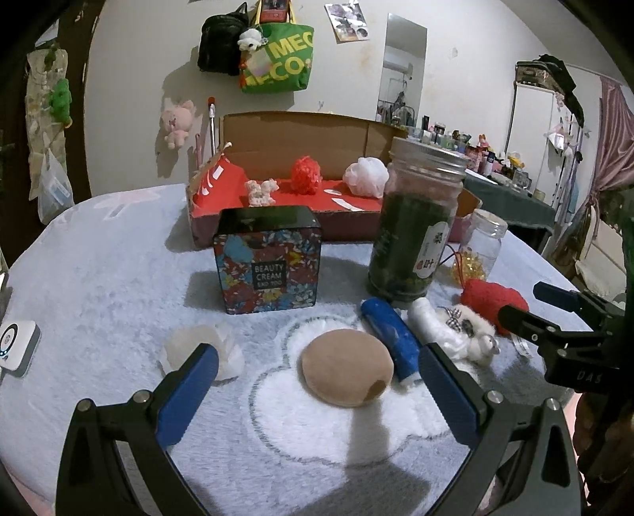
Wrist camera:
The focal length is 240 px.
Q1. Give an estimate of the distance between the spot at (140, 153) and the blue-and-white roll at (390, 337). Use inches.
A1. 58.2 inches

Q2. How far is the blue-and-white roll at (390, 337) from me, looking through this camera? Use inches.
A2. 5.8 inches

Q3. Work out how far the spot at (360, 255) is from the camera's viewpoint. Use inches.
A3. 9.7 inches

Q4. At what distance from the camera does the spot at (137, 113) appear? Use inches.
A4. 31.7 inches

